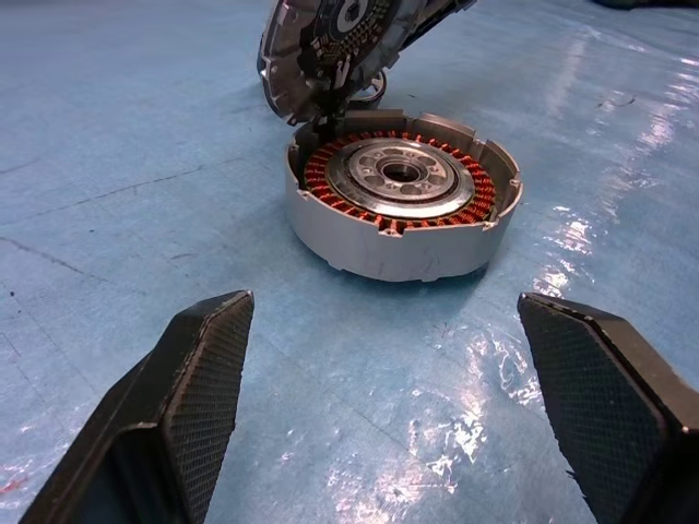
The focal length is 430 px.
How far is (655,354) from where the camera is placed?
0.07 m

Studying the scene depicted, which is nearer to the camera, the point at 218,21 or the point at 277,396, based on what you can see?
the point at 277,396

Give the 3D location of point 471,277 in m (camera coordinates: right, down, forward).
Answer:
(0.048, 0.005, 0.170)

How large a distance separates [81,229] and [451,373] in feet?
0.49

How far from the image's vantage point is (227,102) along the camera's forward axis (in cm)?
26.1

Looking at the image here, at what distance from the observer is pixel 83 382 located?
0.401ft

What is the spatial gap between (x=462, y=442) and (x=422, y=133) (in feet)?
0.46

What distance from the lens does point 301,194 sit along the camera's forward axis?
149 millimetres

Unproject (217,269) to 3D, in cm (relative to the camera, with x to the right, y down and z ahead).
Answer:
(-4.9, 0.1, 15.9)

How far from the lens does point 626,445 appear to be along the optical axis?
0.07m

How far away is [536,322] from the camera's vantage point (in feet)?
0.33

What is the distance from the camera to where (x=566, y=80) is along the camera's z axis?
1.153 ft

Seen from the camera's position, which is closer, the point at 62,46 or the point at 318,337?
the point at 318,337

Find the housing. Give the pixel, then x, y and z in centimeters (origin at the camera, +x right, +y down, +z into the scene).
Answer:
[399, 198], at (1.8, -2.5, 15.9)

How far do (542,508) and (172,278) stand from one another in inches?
5.30

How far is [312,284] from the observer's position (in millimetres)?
158

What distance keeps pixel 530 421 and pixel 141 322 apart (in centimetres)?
12.5

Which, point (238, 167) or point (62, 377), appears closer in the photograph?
point (62, 377)
